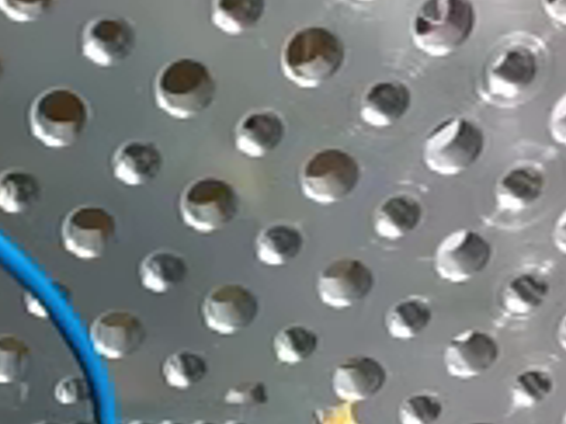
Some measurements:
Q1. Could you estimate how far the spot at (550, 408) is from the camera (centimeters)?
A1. About 20.2 centimeters from the camera.

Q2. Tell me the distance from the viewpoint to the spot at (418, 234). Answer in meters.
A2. 0.182 meters or so.

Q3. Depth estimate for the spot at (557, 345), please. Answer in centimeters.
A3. I'd say 19.7 centimeters.

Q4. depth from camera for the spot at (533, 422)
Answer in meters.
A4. The camera is 0.203 meters from the spot at (533, 422).

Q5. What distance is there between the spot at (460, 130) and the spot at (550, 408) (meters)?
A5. 0.058 meters or so.

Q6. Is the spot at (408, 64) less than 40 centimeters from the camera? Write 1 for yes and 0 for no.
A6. 1

